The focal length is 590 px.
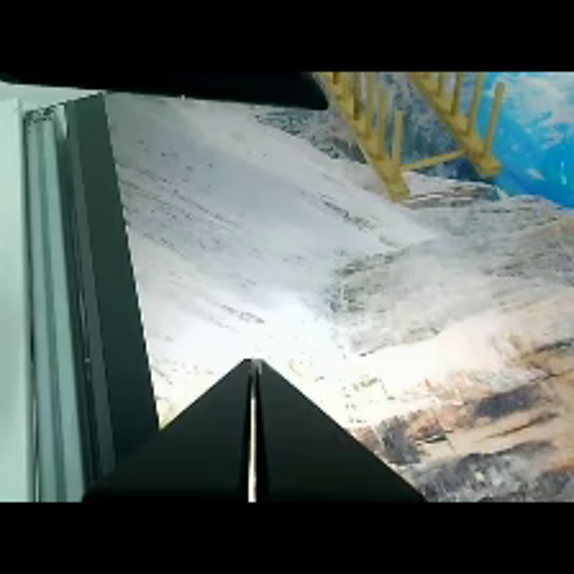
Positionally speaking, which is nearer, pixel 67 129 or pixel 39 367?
pixel 39 367

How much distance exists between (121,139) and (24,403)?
373mm

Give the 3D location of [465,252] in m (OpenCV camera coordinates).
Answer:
(0.209, -0.063, 0.565)

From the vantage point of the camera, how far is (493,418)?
462 millimetres

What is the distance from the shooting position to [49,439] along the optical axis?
19.46 inches

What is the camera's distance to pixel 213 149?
0.70m

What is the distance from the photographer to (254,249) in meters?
0.60

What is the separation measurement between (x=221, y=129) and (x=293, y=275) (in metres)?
0.26

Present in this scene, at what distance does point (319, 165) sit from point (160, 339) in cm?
27.8

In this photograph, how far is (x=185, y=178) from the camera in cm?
68.1

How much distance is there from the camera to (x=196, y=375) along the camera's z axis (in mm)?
523

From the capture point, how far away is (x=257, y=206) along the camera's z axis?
2.104 feet

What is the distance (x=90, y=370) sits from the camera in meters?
0.53

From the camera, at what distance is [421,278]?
554 millimetres

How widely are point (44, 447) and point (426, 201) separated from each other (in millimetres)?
441

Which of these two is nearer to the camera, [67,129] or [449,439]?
[449,439]

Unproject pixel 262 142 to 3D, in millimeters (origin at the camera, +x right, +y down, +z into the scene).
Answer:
(17, -210, 702)

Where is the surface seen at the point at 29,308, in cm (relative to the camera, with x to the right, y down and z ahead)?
(-21.6, -0.9, 57.9)

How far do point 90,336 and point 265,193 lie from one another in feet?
0.82

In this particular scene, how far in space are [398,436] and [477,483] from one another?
6.5cm
